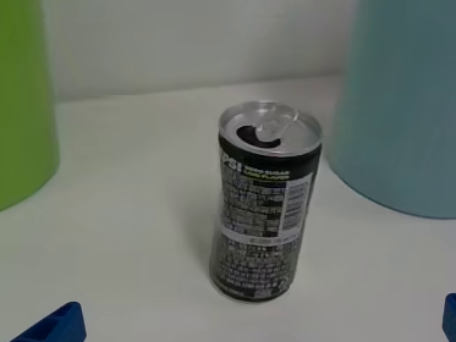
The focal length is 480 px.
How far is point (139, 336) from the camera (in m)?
0.248
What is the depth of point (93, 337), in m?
0.244
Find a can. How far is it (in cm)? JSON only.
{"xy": [269, 165], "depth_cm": 22.1}
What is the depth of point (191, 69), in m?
0.490
